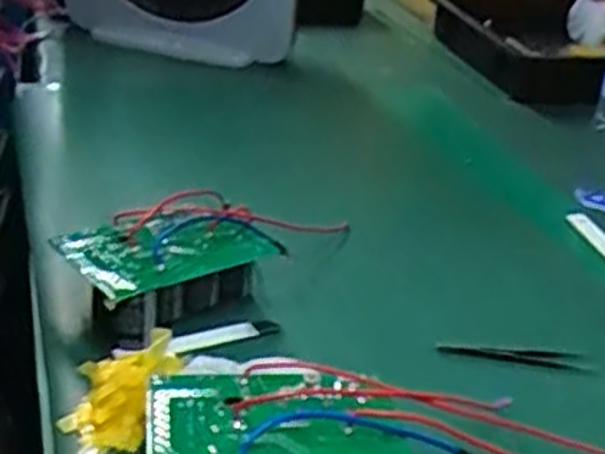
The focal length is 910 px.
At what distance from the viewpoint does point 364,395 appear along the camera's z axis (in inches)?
23.52

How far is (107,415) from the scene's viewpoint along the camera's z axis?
2.052ft

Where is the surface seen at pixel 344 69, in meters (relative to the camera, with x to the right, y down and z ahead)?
(0.070, -0.264, 1.519)

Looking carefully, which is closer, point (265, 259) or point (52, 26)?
point (265, 259)

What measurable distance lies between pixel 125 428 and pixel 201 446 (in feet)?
0.29

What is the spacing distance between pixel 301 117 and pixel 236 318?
764mm

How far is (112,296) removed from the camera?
0.69m

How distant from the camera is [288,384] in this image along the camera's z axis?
59.8cm

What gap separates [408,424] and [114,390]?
0.20 meters

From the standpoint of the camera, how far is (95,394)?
0.64 meters

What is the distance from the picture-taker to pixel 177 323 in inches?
29.52

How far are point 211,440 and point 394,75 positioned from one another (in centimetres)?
109.1

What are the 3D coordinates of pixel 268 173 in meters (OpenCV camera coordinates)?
(-0.057, -0.089, 1.498)

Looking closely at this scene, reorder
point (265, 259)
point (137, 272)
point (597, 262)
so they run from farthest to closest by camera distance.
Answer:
point (597, 262) > point (265, 259) > point (137, 272)

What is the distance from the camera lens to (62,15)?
5.117 ft

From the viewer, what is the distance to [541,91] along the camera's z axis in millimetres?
1410

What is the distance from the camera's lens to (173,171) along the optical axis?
1.44 metres

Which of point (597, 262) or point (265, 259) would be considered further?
point (597, 262)

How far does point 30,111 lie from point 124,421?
78.4 cm

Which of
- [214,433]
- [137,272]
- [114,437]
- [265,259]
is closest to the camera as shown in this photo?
[214,433]

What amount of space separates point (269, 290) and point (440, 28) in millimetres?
1008

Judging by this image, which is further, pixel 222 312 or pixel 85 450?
pixel 222 312

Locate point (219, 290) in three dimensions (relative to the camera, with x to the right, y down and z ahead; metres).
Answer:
(-0.071, 0.054, 0.778)
